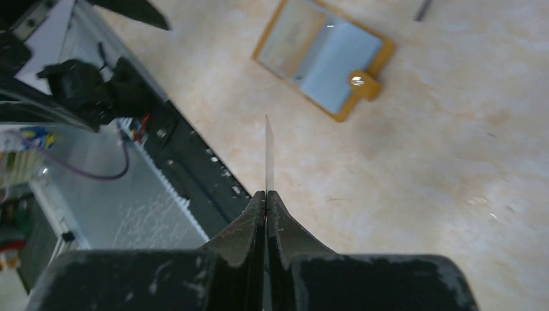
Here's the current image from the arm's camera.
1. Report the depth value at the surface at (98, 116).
About 0.431 metres.
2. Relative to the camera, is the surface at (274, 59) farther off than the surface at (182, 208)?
No.
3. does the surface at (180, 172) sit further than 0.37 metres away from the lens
Yes.
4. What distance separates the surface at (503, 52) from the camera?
About 0.256 metres.
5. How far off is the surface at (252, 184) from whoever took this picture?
About 0.423 metres.
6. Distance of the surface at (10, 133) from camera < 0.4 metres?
No.
